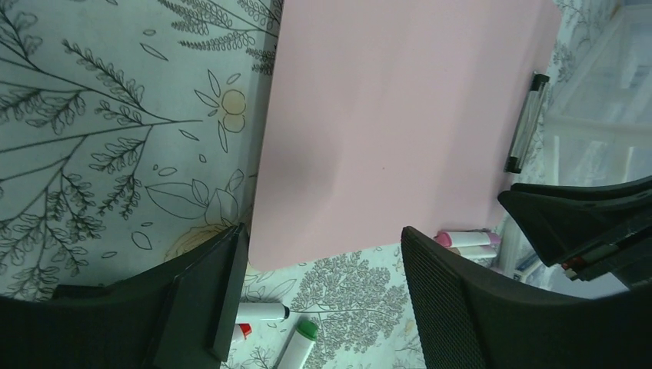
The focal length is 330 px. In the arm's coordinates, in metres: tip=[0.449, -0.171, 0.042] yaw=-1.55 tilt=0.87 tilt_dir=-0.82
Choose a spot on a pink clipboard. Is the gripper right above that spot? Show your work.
Pink clipboard: pixel (401, 81)
Spot straight below the gripper: (287, 211)
Gap right in the image ≈ 0.082 m
Gap up in the image ≈ 0.062 m
Image right, in the arm's axes = (cos(yaw), sin(yaw)) = (cos(-1.55), sin(-1.55)) = (0.021, -1.000)
Image up, in the arm's axes = (-sin(yaw), cos(yaw)) = (1.000, 0.021)
Move = gap right × image right + gap up × image up = 0.082 × (0.021, -1.000) + 0.062 × (1.000, 0.021) = (0.064, -0.081) m
Target = tip + move = (0.449, -0.171) + (0.064, -0.081) = (0.513, -0.252) m
Length of the move = √(0.064² + (-0.081)²) = 0.103 m
Lined up (within 0.02 m)? 0.103 ≥ 0.02, so no
